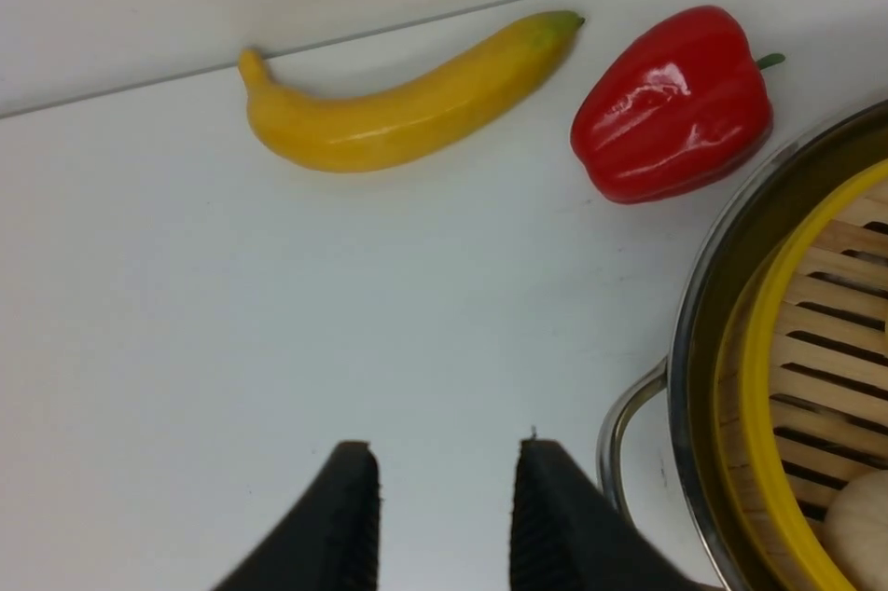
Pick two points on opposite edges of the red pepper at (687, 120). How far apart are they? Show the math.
True size: about 7.4 cm
Edge pixels: (621, 54), (735, 168)
Size in pixels = sqrt((735 - 621)^2 + (168 - 54)^2) = 161 px
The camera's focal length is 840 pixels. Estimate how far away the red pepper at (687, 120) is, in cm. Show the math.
Depth = focal length * true size / size in pixels = 840 * 7.4 / 161 = 38.6 cm
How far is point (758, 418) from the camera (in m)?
0.315
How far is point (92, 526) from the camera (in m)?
0.429
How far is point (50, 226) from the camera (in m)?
0.479
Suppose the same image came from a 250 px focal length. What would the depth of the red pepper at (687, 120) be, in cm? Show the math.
Depth = focal length * true size / size in pixels = 250 * 7.4 / 161 = 11.5 cm
